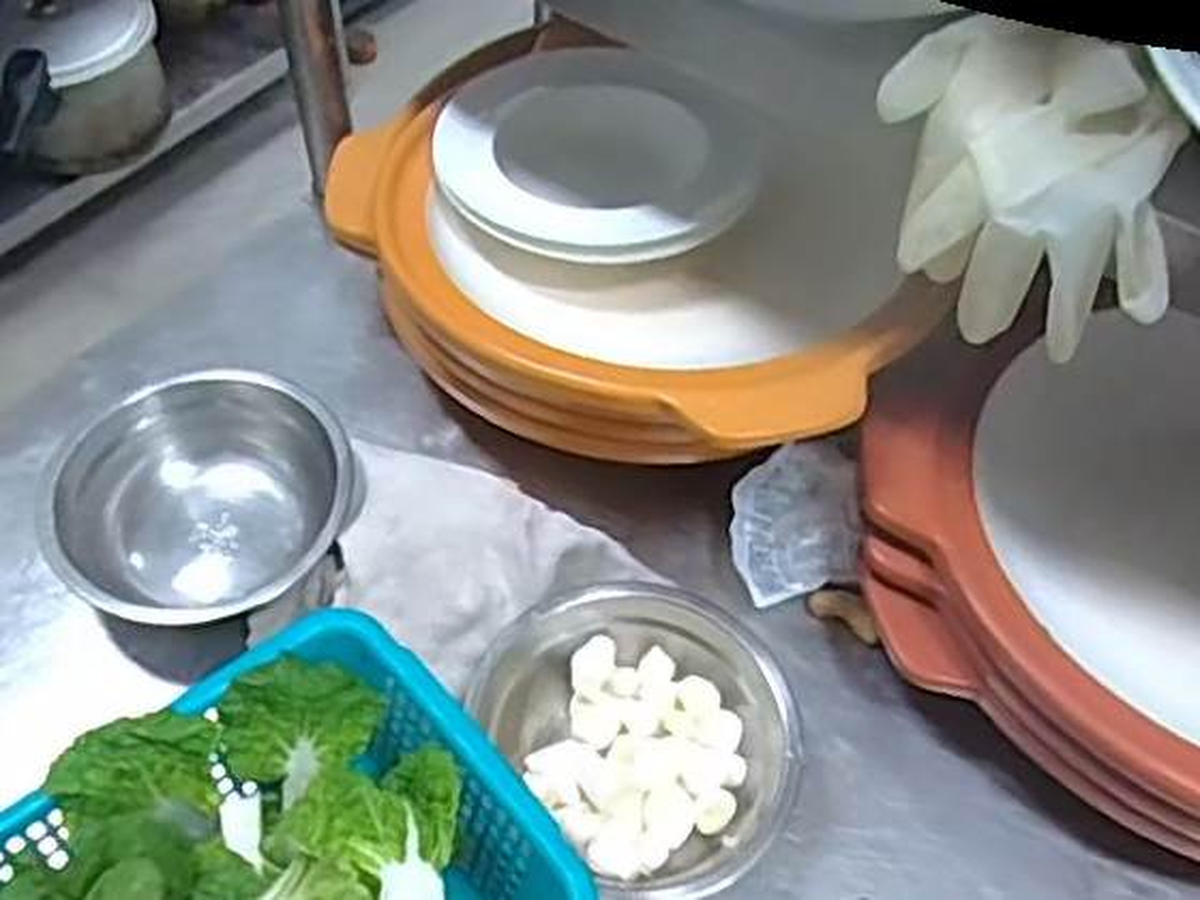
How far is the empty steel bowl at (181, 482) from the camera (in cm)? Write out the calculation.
Edges: (42, 493), (365, 493)
Real span ~ 19.5 cm
Apparent span = 365 - 42 = 323 px
Focal length ~ 1190 px
Distance = focal length * real span / apparent span = 1190 * 19.5 / 323 = 71.8 cm
